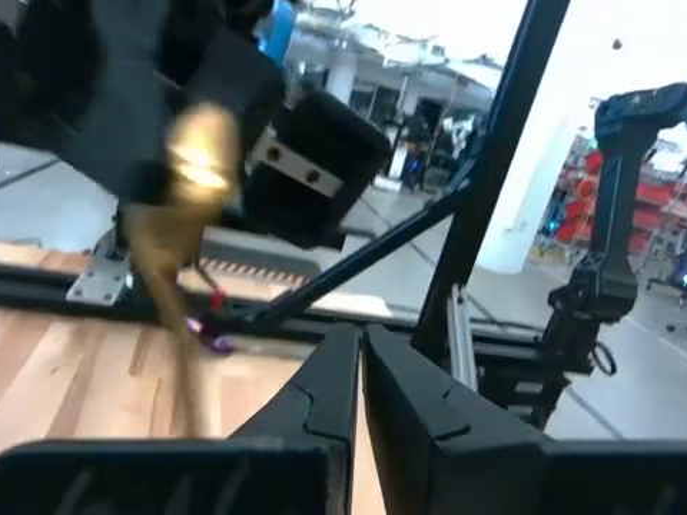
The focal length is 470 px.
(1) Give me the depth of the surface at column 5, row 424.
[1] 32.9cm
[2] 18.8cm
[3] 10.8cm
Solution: 1
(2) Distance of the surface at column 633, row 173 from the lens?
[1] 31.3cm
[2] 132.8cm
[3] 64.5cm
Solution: 3
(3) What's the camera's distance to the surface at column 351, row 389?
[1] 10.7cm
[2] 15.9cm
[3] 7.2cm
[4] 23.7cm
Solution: 3
